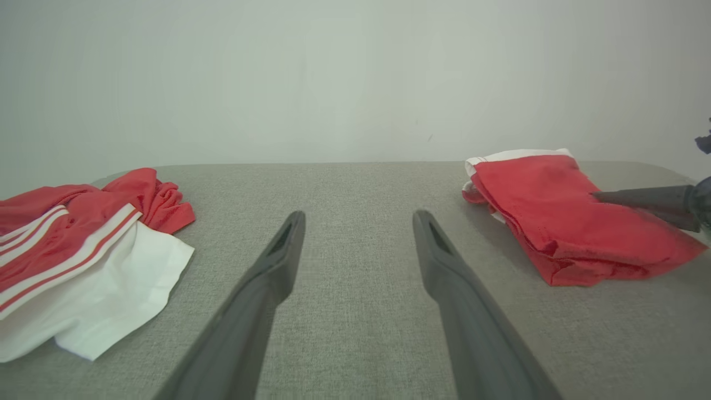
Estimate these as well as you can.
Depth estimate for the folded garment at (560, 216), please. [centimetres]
about 22.8 centimetres
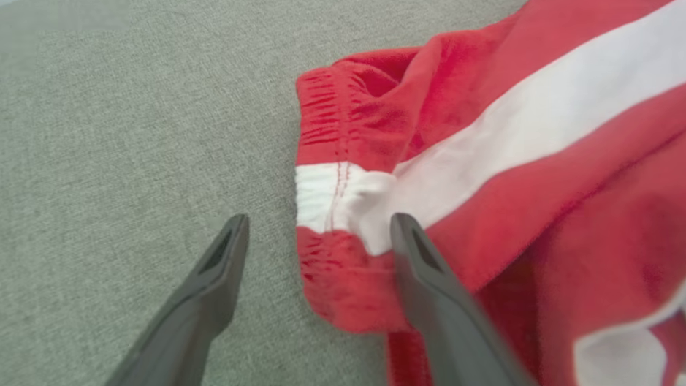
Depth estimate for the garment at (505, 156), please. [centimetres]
about 11.6 centimetres
